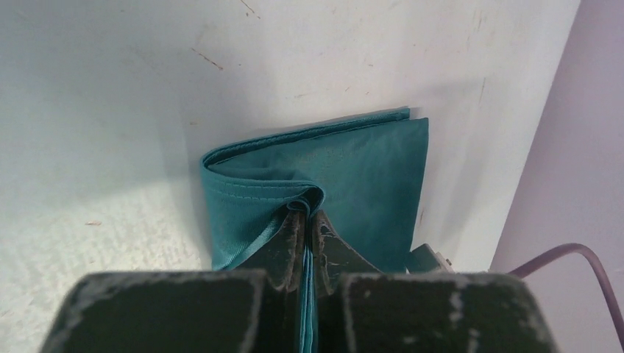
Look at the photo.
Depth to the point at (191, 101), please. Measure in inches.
5.1 in
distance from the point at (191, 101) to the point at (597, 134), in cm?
59.6 cm
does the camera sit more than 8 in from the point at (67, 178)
no
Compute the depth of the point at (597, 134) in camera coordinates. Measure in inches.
18.8 in
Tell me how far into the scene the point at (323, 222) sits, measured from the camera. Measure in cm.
12.0 cm
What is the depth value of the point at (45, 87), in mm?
99 mm
